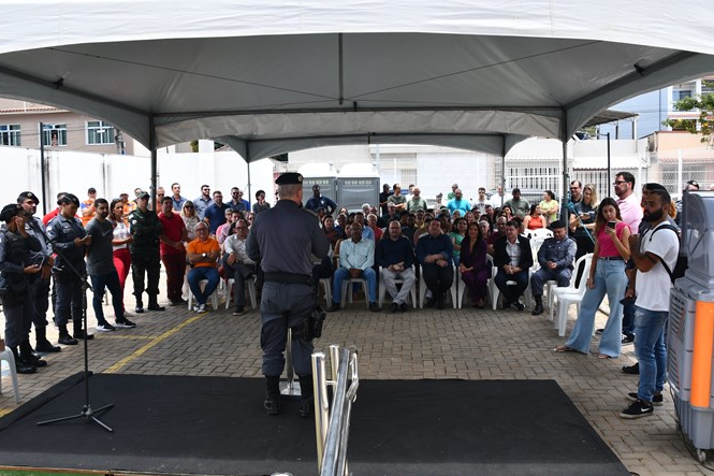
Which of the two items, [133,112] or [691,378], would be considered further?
[133,112]

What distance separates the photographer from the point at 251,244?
482 cm

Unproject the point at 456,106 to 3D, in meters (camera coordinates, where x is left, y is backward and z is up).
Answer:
(-1.58, -10.04, 2.07)

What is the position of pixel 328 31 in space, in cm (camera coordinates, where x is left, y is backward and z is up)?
(19, -414, 134)

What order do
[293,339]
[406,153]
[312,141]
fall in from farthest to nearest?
[406,153], [312,141], [293,339]

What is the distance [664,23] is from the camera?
3892 mm

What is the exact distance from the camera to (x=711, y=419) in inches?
153

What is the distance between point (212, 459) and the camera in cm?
400

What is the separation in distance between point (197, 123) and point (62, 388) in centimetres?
576

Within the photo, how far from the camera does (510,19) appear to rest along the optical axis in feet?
13.3

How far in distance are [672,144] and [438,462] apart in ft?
98.4

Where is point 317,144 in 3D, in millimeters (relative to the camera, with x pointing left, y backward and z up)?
(878, -14142, 2068)

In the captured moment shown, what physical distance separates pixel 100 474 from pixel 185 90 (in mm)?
5830

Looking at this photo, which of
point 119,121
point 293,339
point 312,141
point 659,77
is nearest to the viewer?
point 293,339

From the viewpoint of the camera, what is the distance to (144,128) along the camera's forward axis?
32.3ft

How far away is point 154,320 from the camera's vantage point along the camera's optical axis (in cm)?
873

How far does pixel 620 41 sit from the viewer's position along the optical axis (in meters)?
3.92

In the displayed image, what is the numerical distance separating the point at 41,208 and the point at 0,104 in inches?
940

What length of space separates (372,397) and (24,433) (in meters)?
2.51

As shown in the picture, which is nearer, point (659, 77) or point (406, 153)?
point (659, 77)

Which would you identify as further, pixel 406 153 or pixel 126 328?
pixel 406 153

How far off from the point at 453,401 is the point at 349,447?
1.18m

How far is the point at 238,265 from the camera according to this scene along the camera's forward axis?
9.14m
